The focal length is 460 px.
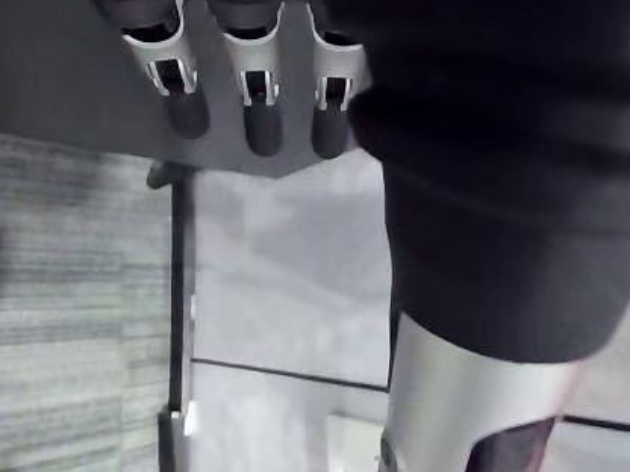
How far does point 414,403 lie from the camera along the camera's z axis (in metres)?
0.084

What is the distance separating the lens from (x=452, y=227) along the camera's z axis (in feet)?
0.210

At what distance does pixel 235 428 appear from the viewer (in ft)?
2.359

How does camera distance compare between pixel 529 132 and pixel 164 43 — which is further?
pixel 164 43

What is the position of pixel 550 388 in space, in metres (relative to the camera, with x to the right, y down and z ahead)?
(0.038, 0.025, 0.073)

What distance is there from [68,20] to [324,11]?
23.9 cm

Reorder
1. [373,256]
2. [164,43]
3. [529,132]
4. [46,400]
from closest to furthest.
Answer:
[529,132] < [164,43] < [373,256] < [46,400]

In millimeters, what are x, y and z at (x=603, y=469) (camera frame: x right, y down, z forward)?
(195, 158, 303)

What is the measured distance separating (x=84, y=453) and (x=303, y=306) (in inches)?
13.76

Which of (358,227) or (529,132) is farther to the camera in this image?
(358,227)

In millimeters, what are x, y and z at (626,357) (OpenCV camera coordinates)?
(204, 80, 289)

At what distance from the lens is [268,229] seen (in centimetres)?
66.9

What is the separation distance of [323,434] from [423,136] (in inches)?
22.26

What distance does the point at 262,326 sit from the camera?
26.51 inches

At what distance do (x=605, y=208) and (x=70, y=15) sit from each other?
11.09 inches

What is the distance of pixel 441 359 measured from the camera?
76mm

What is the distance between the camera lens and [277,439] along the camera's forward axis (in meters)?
0.644

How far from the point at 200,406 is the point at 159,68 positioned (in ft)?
2.413

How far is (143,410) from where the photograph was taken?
2.271 feet

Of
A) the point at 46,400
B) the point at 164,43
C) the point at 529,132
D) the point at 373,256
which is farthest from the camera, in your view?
the point at 46,400

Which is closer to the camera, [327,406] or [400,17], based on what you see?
[400,17]

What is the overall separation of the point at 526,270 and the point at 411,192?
0.020 meters

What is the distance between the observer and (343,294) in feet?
1.801
